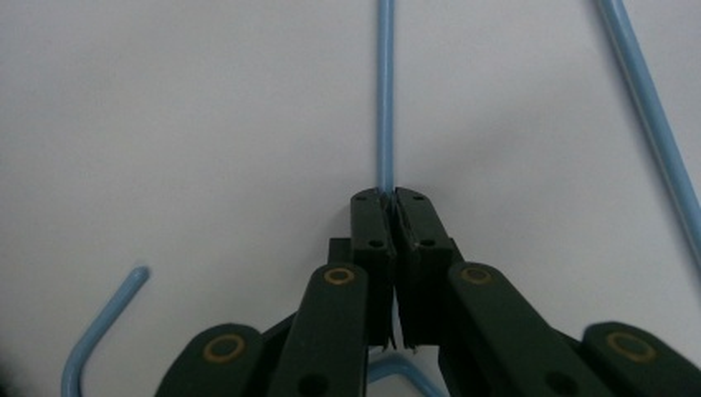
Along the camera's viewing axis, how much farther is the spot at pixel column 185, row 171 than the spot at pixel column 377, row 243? It's 1.1 inches deeper.
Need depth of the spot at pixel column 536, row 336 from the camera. The depth is 2.1 inches.
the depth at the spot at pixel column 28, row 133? Somewhere near 4.0 inches.
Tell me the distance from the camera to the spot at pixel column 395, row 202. I'd say 3.8 inches.
